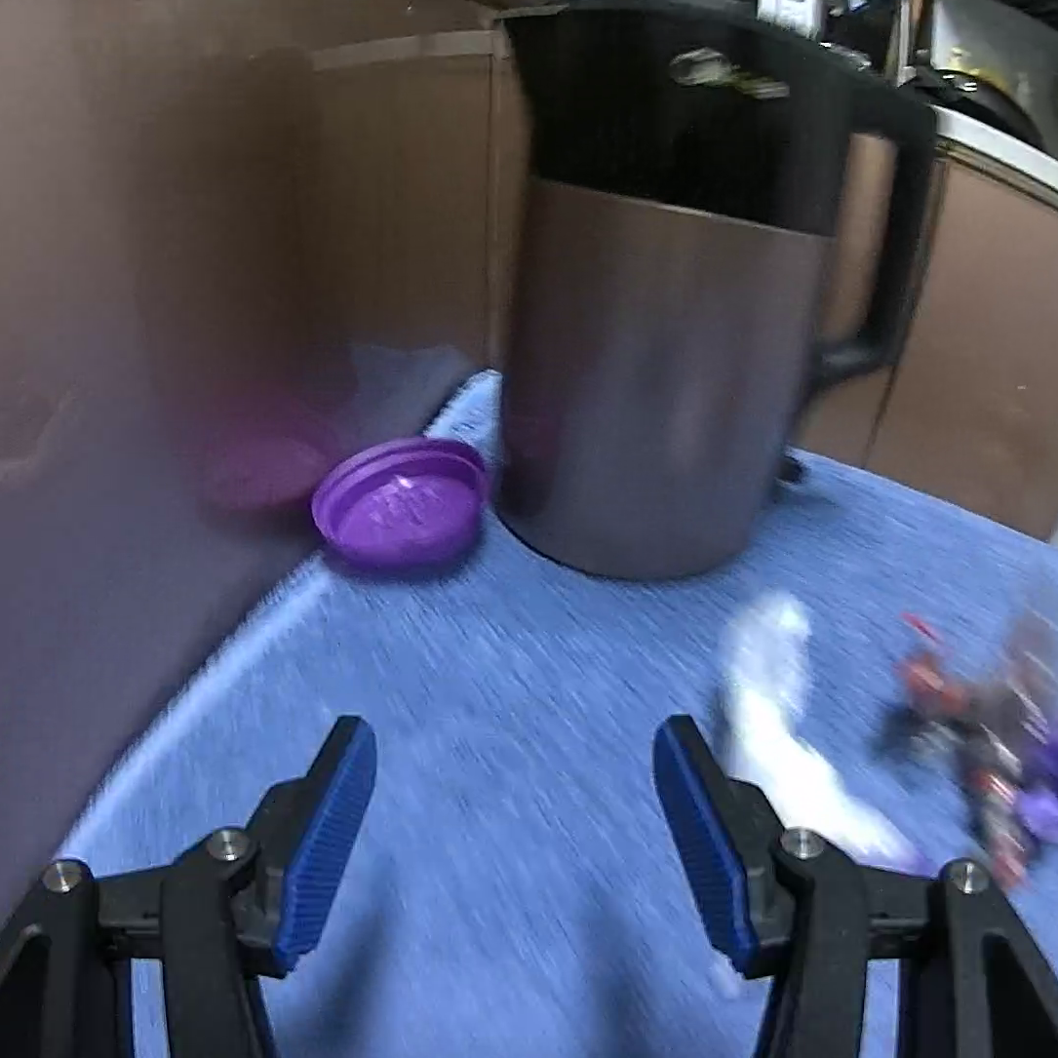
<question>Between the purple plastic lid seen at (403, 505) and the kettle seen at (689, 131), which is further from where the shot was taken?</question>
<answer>purple plastic lid</answer>
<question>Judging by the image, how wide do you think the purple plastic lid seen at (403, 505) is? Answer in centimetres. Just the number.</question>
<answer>8</answer>
